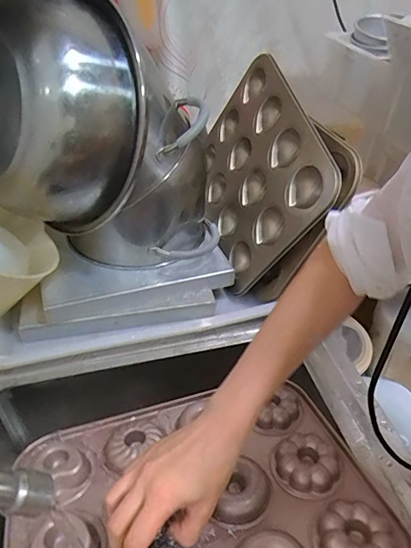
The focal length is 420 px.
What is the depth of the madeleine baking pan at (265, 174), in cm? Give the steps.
Endpoints: (259, 55), (259, 280)
Real span ≈ 36.4 cm
Span in pixels = 280 − 55 = 225 px
Depth = focal length × real span / span in pixels = 420 × 36.4 / 225 = 67.9 cm
